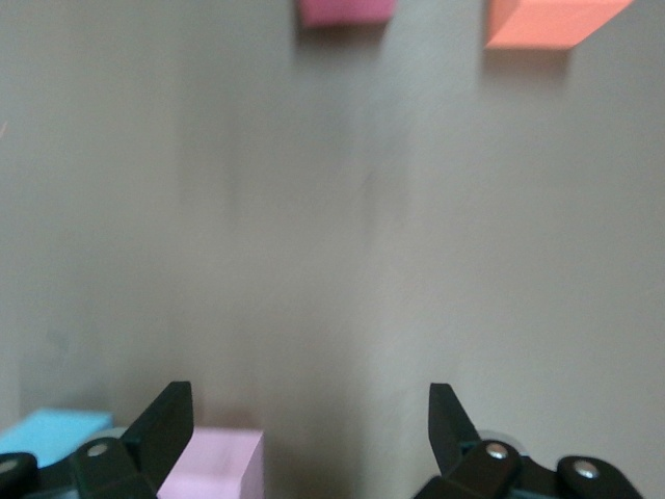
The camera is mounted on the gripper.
Compared with the orange block at pixel column 551, row 21, does the pink block at pixel column 213, row 462 have more room between it and the photo's top edge? Answer: yes
If a robot wrongly reported which side of the orange block at pixel column 551, row 21 the pink block at pixel column 213, row 462 is on, what did it report, right or left? Answer: right
In the camera image, does the orange block at pixel column 551, row 21 fail to be on the gripper's right? Answer: no
On which side of the pink block at pixel column 213, row 462, left or right as the camera sees it, should a brace go so it doesn't tip when the gripper pushes it sideways? Answer: left
